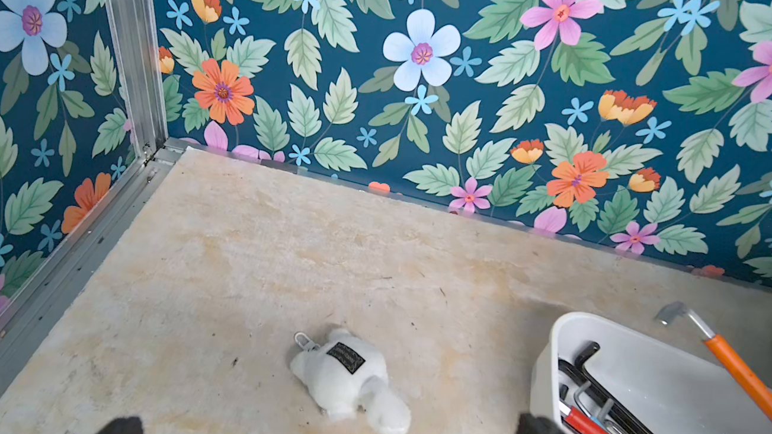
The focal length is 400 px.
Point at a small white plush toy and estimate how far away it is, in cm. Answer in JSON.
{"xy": [341, 368], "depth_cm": 32.3}
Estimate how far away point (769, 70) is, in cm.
43.0
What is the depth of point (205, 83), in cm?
53.7
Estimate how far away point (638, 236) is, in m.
0.568
